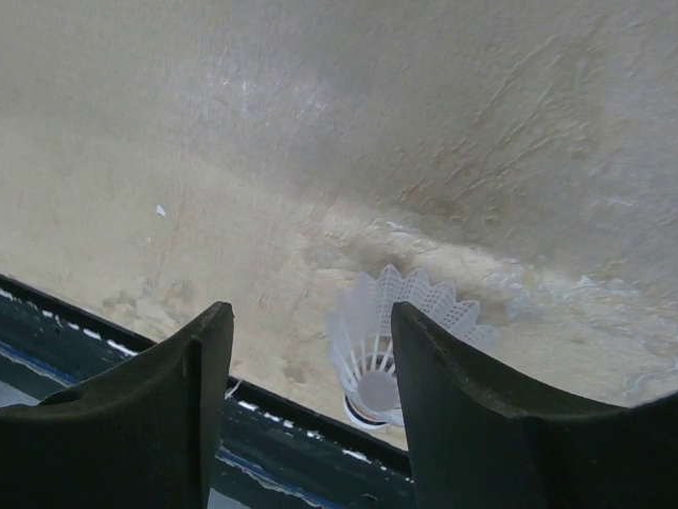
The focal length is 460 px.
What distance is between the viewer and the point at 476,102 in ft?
0.474

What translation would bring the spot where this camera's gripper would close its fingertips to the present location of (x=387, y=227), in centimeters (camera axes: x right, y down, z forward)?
(2.7, -2.8, 2.9)

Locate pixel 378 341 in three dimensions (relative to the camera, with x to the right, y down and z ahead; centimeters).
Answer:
(1.7, 3.8, 20.2)

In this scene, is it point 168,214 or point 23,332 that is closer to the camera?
point 168,214

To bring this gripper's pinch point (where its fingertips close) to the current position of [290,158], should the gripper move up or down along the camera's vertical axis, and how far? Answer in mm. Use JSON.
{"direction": "up", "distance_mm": 54}

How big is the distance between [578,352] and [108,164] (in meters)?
0.215

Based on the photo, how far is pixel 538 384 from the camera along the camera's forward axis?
0.085 metres

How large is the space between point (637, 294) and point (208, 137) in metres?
0.167

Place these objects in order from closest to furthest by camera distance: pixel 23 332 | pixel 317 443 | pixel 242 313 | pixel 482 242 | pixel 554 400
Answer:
pixel 554 400 → pixel 482 242 → pixel 242 313 → pixel 317 443 → pixel 23 332

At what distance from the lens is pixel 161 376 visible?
83 millimetres

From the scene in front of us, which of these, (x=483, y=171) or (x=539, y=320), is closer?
(x=483, y=171)

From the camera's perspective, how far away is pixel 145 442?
7.0 centimetres

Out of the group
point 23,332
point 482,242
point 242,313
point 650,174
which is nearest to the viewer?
point 650,174

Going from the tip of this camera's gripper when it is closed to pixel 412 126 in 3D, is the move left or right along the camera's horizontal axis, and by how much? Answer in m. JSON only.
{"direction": "right", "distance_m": 0.033}

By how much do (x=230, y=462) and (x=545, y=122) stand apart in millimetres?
275

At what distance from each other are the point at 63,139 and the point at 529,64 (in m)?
0.198

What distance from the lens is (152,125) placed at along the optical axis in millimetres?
188

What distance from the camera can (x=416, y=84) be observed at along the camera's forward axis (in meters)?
0.147

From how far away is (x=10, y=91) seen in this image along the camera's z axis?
0.665ft

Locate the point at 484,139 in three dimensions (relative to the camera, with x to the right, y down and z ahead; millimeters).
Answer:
(46, -37, 150)

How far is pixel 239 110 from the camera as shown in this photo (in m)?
0.171

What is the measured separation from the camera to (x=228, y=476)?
12.25 inches

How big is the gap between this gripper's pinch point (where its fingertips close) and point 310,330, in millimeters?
75

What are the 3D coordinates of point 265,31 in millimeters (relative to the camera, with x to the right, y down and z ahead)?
(-25, -74, 153)

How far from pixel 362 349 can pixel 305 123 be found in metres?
0.101

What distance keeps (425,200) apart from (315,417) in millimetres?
149

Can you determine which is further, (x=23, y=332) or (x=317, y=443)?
(x=23, y=332)
